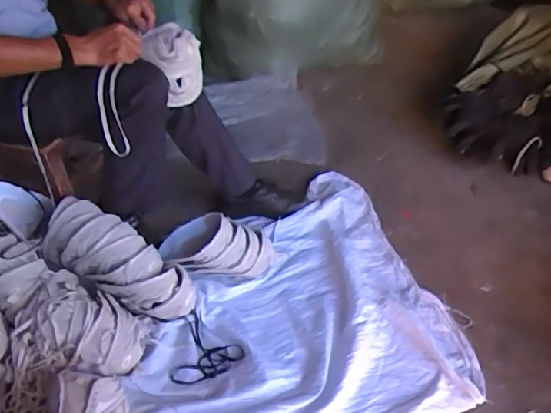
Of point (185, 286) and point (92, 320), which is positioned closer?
point (92, 320)

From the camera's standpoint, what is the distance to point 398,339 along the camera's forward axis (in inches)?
44.30

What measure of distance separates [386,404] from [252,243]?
449mm

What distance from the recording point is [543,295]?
4.016 feet

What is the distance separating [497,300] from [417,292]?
199 mm

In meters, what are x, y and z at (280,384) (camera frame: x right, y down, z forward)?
(0.011, 0.365, 1.026)

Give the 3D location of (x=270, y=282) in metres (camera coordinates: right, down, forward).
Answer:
(-0.011, 0.187, 1.222)

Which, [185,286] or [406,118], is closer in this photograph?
[185,286]

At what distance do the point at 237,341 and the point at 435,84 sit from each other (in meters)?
1.022

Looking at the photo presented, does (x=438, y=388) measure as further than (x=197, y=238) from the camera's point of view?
No

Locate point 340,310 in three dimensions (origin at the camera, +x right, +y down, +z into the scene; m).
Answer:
(0.149, 0.240, 1.153)

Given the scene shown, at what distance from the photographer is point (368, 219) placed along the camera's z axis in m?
1.374

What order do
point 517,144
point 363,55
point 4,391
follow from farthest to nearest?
point 363,55
point 517,144
point 4,391

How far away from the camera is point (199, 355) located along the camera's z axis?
107.2 centimetres

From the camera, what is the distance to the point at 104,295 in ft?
3.579

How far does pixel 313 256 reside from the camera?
1.289m

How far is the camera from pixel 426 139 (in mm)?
1544

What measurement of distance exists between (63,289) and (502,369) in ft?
3.108

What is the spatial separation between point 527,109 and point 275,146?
828mm

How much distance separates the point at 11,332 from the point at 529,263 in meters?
1.215

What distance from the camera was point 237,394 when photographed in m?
0.999

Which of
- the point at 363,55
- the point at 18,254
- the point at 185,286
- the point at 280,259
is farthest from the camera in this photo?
the point at 363,55

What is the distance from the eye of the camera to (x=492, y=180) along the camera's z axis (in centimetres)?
150.1
